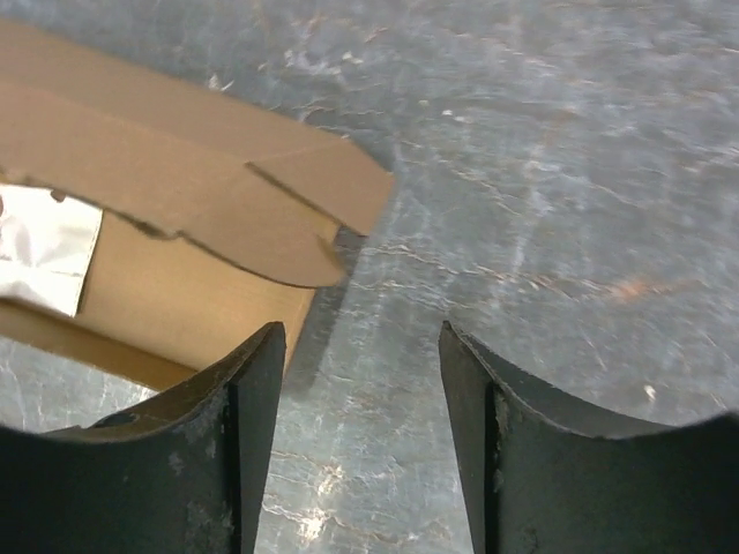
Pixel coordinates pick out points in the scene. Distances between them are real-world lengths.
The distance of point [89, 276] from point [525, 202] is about 23.6 centimeters.
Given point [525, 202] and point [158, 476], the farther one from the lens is point [525, 202].
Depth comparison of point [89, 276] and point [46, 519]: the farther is point [89, 276].
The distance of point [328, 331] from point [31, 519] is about 19.9 centimeters.
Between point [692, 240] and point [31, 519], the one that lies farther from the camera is point [692, 240].
